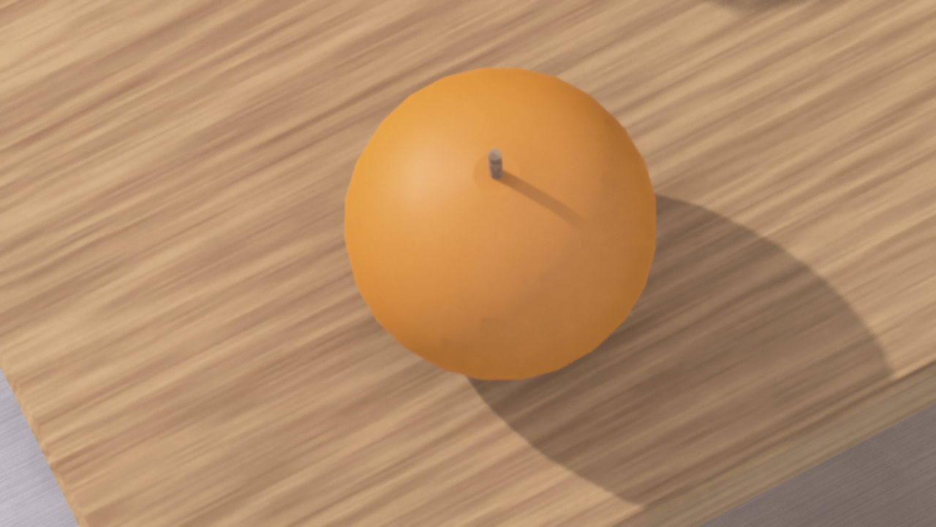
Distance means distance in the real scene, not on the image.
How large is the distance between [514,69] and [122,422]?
0.108 meters

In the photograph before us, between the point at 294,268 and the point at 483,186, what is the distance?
0.070 m

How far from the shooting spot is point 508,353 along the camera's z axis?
64.9 centimetres

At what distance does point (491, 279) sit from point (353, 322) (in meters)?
0.060

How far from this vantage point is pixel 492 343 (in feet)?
2.121

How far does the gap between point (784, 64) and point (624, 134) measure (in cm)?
6.1

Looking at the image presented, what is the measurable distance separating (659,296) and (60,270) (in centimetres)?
12.3

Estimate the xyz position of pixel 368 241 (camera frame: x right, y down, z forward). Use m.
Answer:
(-0.019, -0.004, 0.650)

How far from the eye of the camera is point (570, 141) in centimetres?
64.5

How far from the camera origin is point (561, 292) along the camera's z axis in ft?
2.105

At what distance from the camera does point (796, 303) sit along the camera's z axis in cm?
68.9

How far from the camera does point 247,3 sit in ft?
2.345

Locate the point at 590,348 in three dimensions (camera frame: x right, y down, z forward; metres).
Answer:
(0.024, 0.016, 0.659)

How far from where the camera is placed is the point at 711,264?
69.2 centimetres

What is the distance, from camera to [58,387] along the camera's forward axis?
689 mm

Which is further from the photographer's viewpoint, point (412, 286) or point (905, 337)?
point (905, 337)

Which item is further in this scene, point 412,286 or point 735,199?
point 735,199

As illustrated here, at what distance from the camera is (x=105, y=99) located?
0.709 metres

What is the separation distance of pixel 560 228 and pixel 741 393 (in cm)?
6.6

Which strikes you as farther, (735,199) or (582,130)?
(735,199)

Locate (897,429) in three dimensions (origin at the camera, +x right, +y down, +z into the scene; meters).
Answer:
(0.181, 0.070, 1.432)
